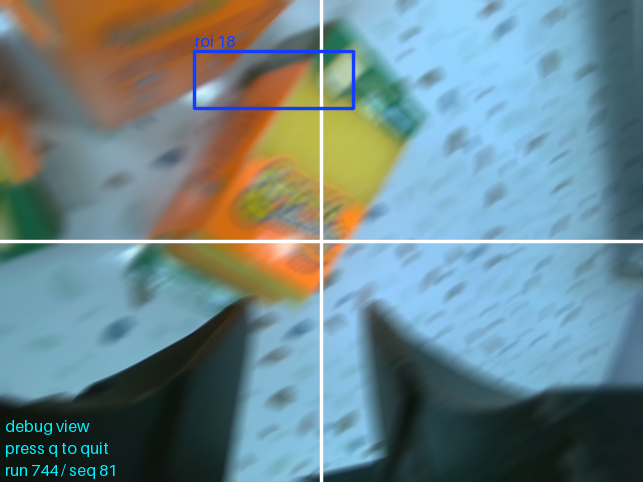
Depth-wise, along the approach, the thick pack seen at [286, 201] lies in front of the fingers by 56 mm.
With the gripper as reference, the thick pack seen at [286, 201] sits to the left.
